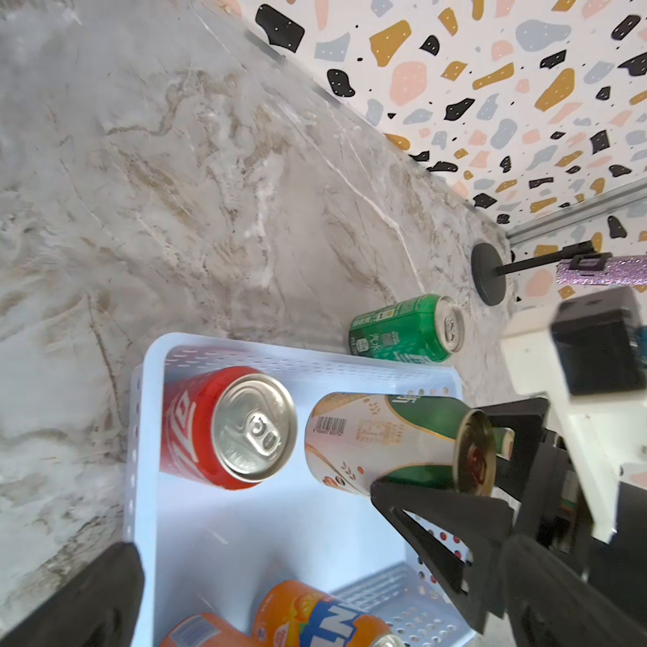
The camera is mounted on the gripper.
Gripper needs to go left or right to reach the dark green-and-white can at 376,438? -> Right.
What's the depth to the bright green can at 405,329? -> Roughly 36 centimetres.
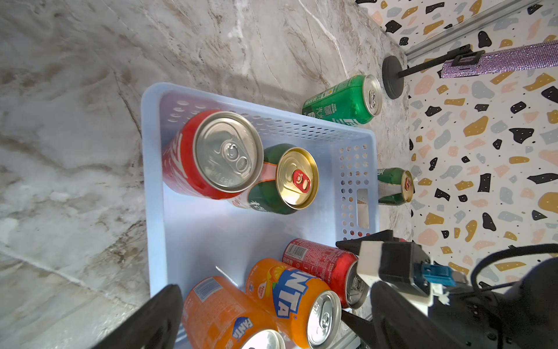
Gripper needs to go left or right to reach the gold-topped can? -> Right.
What's the depth to the gold-topped can? -> Roughly 33 centimetres.
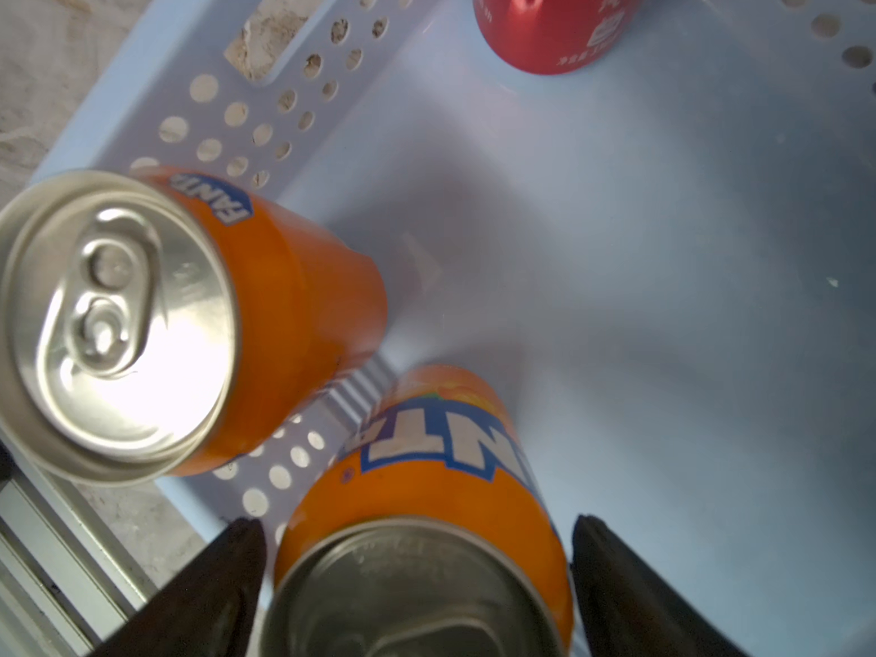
What's the depth to the orange can at 430,481? -> Roughly 7 centimetres.
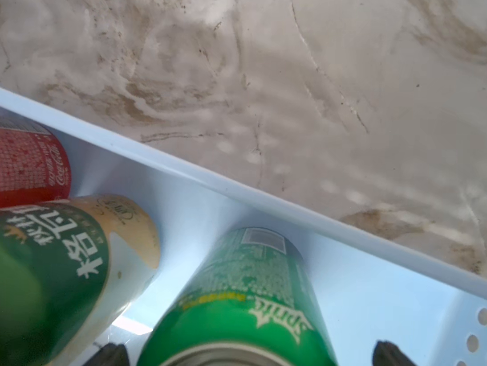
What's the depth to the bright green can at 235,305? -> Roughly 8 centimetres.
